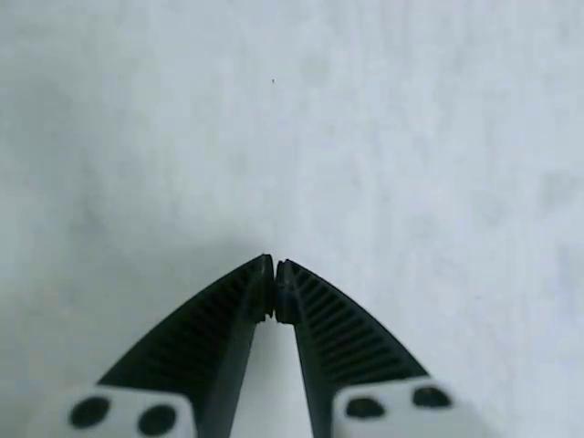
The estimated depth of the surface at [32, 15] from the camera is 14.1 centimetres.
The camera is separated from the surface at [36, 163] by 13.7 centimetres.
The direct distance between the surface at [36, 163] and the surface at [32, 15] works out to 5.1 centimetres.
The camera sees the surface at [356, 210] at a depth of 13.7 centimetres.
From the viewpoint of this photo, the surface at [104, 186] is 13.7 centimetres away.
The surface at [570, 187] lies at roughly 13.7 centimetres from the camera.
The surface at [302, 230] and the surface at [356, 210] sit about 1.9 centimetres from each other.
